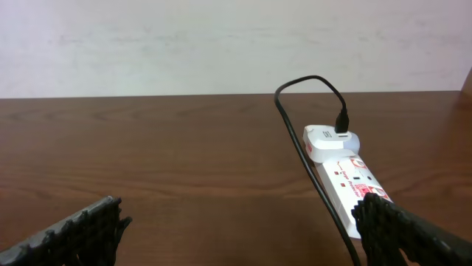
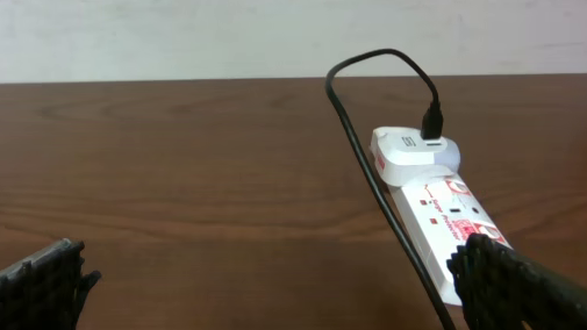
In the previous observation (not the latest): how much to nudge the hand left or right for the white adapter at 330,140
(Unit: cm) Right: 13.4 centimetres
